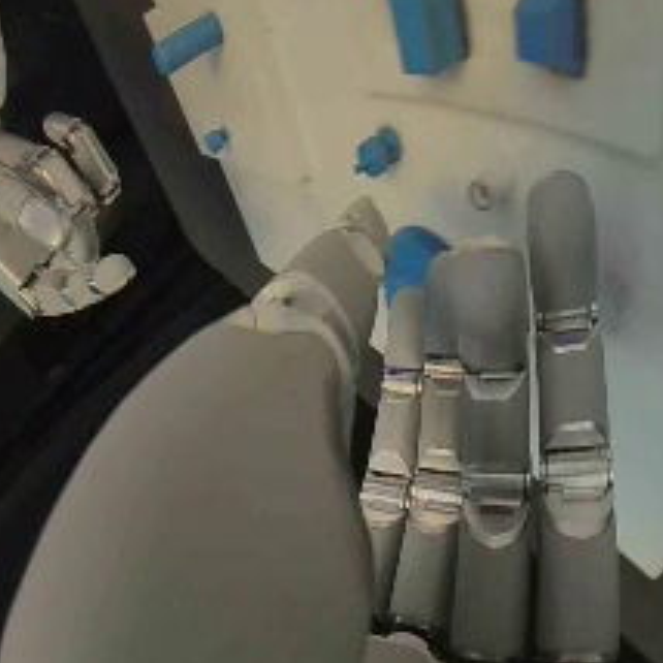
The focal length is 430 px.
How far does the camera sit from the point at (100, 317)?
That's 43.6 inches.

Distance of the point at (233, 190) relative to the point at (147, 305)?
My estimate is 33.4 inches.

Depth-wise, how much farther is the point at (574, 156) than the point at (618, 10)?
It's 1.4 inches farther away.

Estimate how far from the lens the point at (224, 26) is.
I'd say 8.2 inches.

I need to know which of the point at (233, 190) and the point at (469, 150) is farther from the camera.
I think the point at (233, 190).

the depth at the point at (147, 305)?
43.7 inches.

How far from the point at (224, 26) is the point at (618, 10)?
Somewhere around 7.7 inches.

